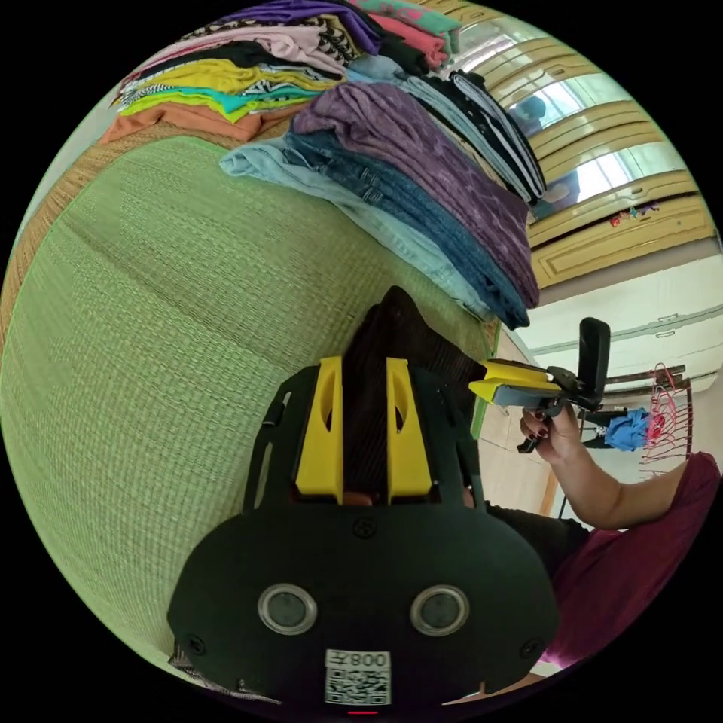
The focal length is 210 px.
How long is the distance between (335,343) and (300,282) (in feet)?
0.31

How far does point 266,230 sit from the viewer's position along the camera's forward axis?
241 mm

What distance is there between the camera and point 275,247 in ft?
0.81

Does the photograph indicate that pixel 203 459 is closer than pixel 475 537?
No

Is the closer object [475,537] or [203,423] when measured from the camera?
[475,537]

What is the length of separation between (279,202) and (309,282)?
5.89 inches

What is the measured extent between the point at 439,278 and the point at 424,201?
146 millimetres

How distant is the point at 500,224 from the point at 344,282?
0.31m

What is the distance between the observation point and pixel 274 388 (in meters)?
0.24

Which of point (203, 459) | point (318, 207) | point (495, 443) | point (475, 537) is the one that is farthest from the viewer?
point (495, 443)

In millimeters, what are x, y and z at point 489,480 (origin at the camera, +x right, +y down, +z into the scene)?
(1211, 1069, 1669)

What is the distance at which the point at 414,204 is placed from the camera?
23.0 centimetres

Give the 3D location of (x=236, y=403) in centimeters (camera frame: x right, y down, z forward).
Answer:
(-14.7, 3.8, 21.5)

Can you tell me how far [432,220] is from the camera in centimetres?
24.2

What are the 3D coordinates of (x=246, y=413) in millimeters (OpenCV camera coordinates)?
(-136, 51, 220)

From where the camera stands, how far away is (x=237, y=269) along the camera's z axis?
22.3 cm

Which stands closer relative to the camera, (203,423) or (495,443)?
(203,423)

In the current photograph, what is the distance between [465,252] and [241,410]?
369mm

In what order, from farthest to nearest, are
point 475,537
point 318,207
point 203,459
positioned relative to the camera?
point 318,207 → point 203,459 → point 475,537

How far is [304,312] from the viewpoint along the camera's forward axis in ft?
0.86

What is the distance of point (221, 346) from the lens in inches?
8.36

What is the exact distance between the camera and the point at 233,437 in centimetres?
21.0

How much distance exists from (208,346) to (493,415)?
2.10 m
